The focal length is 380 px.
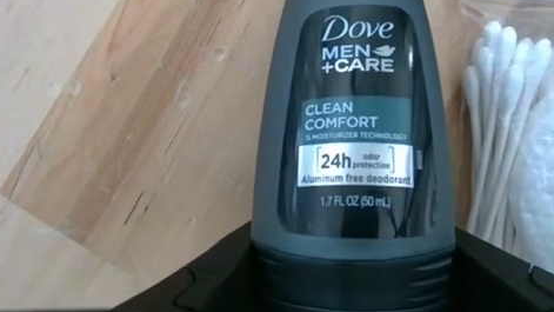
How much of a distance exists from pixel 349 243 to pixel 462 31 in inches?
2.92

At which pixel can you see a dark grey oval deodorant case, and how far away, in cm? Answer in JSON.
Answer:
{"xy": [352, 112], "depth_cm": 7.8}

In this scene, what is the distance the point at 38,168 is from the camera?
0.116 m

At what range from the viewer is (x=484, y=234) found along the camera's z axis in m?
0.100

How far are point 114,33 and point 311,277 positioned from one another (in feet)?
0.282

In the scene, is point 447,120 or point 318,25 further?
point 447,120

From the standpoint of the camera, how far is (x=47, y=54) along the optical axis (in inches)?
4.45

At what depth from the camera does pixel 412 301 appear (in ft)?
0.241

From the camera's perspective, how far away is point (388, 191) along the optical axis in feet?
0.245

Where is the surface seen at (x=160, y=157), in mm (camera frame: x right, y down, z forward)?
(-33, 0, 114)

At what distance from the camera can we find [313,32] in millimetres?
85

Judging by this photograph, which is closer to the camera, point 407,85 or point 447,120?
point 407,85

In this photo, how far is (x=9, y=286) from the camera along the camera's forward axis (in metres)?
0.119

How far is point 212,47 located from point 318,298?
74 mm

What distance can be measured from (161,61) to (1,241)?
0.071m

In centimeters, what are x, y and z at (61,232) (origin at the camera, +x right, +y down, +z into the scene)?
(-6.3, 2.3, 11.7)

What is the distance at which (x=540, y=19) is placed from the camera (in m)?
0.106

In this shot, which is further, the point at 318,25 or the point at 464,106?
the point at 464,106
